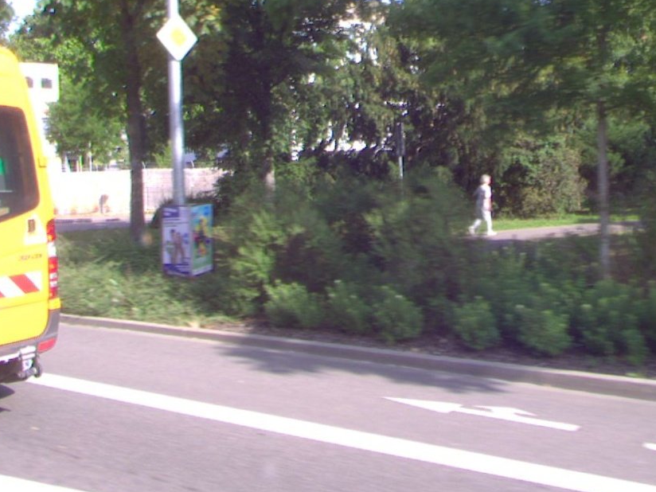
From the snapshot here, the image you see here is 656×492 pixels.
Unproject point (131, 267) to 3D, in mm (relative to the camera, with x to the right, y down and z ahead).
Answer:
(-2647, 264, 10893)

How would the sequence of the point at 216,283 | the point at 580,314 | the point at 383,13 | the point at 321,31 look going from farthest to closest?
the point at 321,31, the point at 216,283, the point at 383,13, the point at 580,314

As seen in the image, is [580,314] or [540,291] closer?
[580,314]

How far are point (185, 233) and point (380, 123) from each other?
1700cm

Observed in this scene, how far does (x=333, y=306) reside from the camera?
8.22 meters

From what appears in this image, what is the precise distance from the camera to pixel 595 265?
850cm

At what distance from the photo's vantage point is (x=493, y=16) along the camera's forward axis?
789cm

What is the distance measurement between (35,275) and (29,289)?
10 centimetres

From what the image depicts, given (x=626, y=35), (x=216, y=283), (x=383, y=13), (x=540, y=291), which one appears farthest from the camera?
(x=216, y=283)

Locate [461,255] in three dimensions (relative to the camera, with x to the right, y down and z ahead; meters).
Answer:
(1.27, 0.09, 7.36)

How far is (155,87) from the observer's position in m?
13.3

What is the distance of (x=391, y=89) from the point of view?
31183 mm

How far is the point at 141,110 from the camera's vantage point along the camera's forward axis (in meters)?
14.0

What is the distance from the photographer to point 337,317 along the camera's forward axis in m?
8.22

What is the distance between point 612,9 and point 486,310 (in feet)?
12.7

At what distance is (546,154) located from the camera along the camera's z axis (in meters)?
25.8

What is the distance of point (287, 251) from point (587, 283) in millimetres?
3280

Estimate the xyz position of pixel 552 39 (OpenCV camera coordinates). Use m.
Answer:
(2.31, -2.04, 7.77)

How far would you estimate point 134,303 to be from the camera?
980 centimetres

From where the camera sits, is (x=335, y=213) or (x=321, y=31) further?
(x=321, y=31)

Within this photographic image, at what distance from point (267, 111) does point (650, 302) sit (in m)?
16.9

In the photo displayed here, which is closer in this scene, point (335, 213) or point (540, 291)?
point (540, 291)

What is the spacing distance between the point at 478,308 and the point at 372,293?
1.55 m
